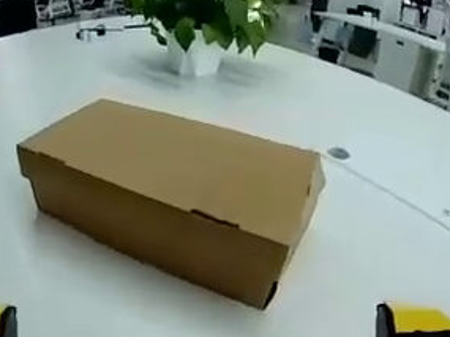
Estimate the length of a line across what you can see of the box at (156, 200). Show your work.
Actual span: about 16.3 cm
Opposite edges: (134, 257), (189, 120)
Span in pixels = sqrt((189 - 134)^2 + (257 - 120)^2) = 148 px
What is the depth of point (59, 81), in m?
0.786
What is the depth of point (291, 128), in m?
0.597
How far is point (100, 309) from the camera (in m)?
0.273
